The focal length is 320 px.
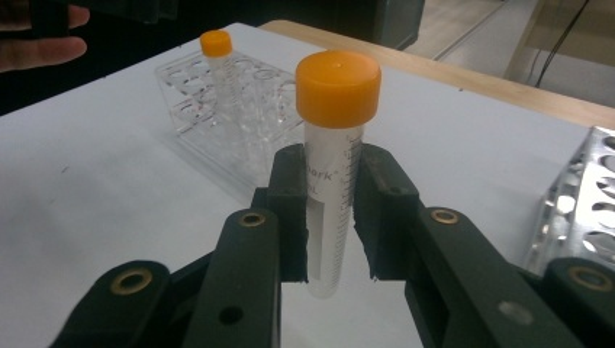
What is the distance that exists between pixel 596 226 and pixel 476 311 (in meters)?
0.161

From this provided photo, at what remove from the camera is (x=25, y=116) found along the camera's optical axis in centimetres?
36.5

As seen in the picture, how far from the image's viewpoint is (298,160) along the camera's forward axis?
93 millimetres

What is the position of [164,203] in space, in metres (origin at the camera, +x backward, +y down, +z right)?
(-0.268, 0.026, -0.122)

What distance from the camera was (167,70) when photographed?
0.951ft

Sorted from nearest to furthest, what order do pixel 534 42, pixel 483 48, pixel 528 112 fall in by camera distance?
pixel 528 112
pixel 534 42
pixel 483 48

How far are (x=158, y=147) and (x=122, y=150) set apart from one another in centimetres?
3.6

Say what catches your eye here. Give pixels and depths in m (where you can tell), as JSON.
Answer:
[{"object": "clear plastic rack", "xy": [189, 109]}, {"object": "perforated metal rack", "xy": [580, 196], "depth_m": 0.171}, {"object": "orange cap", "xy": [337, 76], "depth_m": 0.067}]

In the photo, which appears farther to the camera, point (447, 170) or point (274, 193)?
point (447, 170)

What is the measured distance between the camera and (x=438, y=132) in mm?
330

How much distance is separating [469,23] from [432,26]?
301mm

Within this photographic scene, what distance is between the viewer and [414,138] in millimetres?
323

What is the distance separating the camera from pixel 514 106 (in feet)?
1.178

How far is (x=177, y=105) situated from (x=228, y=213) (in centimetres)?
13.1

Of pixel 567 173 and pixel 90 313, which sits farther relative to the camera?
pixel 567 173

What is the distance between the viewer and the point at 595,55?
1.151 m

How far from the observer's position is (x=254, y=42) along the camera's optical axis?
0.503 m

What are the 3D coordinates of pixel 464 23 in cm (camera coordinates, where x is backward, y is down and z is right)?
(-238.1, -114.0, 119.9)
